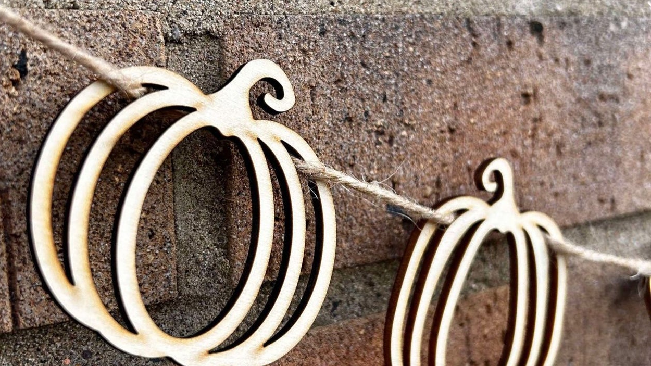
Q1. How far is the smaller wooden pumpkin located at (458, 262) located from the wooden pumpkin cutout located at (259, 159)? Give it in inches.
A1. 2.9 inches

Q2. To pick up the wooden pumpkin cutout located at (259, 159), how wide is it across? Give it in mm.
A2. 73 millimeters

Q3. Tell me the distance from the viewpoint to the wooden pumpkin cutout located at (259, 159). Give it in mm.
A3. 276 millimeters

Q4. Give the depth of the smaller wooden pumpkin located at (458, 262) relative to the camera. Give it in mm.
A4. 321 millimeters

